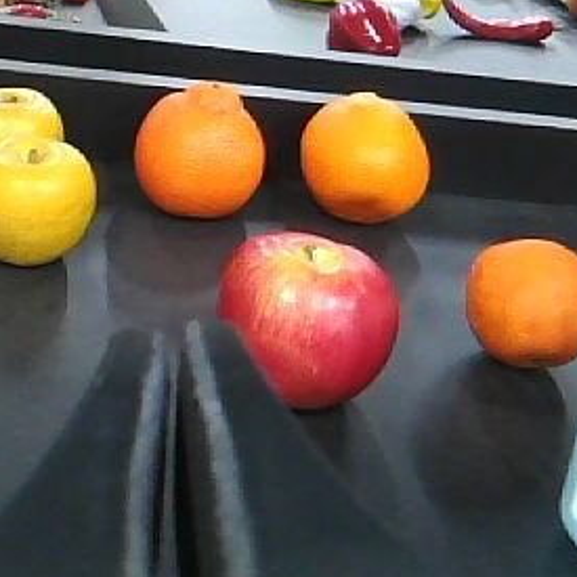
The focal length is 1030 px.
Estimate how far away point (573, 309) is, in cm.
59.3
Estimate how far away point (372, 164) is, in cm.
72.9
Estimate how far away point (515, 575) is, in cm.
47.0
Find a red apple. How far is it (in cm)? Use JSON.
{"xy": [313, 307], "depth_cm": 52.1}
